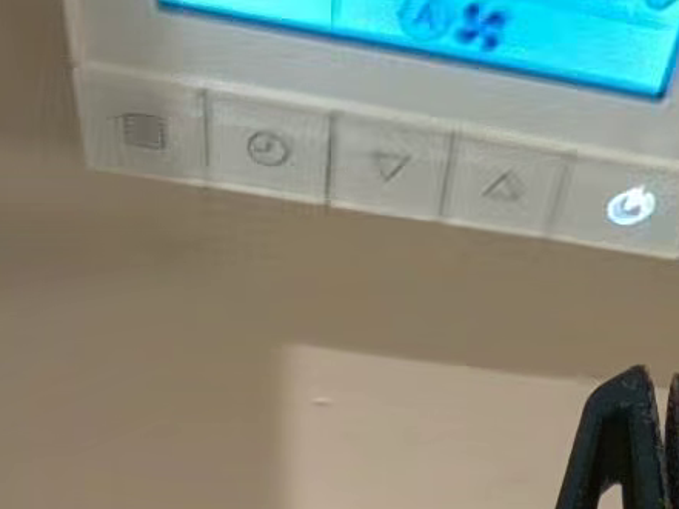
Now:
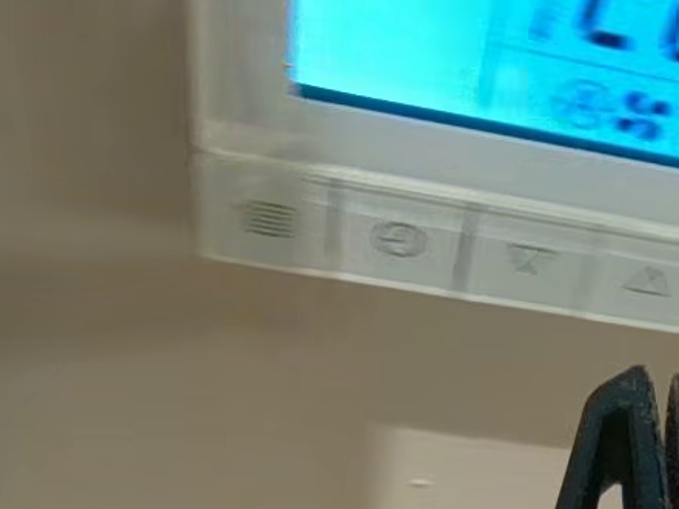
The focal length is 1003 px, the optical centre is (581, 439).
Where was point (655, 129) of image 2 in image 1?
[492, 40]
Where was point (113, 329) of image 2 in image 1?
[17, 251]
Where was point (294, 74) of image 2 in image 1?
out of view
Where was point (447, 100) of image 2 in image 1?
[300, 13]
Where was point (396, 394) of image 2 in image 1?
[292, 312]
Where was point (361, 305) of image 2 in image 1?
[250, 223]
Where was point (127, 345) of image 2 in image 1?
[31, 267]
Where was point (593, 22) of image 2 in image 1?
out of view
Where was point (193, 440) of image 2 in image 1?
[102, 362]
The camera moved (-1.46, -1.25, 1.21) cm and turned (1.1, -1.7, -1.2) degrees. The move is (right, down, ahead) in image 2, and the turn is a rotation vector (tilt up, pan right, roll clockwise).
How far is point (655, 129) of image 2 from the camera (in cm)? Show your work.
Same point in image 1: (492, 40)
Lens distortion: small
Without the rotation = (492, 40) rotated by (-1.1, 1.7, 1.2) degrees = (531, 61)
Disparity in x = 531 − 655 = -124 px
Pixels from centre = 531 − 581 = -50 px
Depth = (focal length × move right − pixels from centre × move ahead) ÷ disparity = (1003 × (-1.46) − (-50) × 1.21) ÷ (-124) = (-1464.38 − (-60.5)) ÷ (-124) = -1403.88 ÷ (-124) = 11.3 cm
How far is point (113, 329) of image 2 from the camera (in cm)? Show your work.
Same point in image 1: (17, 251)
Lens distortion: too large to triangulate
Depth by eye ≈ 15.5 cm
